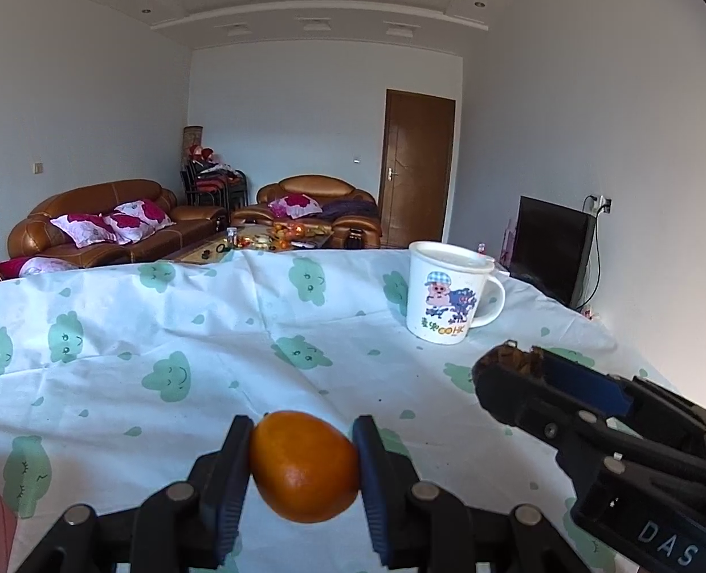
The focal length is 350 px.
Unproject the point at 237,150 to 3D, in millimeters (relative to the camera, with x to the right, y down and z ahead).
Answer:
(-1433, -1830, 4169)

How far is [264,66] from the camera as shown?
12.570ft

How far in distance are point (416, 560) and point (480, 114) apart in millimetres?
4072

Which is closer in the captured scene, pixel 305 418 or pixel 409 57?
pixel 305 418

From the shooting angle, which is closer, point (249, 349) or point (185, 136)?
point (249, 349)

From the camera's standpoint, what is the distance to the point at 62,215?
6.222ft

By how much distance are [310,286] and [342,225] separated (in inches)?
121.34

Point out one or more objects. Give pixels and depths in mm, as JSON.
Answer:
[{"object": "orange", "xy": [303, 467], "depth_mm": 89}, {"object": "cloud-print worktop", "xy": [176, 347], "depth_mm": 294}]

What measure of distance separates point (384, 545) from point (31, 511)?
0.209m

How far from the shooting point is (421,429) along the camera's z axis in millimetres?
240

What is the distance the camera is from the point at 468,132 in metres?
3.755

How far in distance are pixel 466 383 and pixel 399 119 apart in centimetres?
438.2

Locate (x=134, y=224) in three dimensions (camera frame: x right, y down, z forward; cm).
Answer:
(-169.7, -55.8, 235.7)

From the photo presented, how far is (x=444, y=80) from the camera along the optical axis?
12.656 feet

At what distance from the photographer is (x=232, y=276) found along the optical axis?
37.0 centimetres

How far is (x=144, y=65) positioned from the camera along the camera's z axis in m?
2.844

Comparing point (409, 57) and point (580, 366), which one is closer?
point (580, 366)

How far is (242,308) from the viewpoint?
0.362m
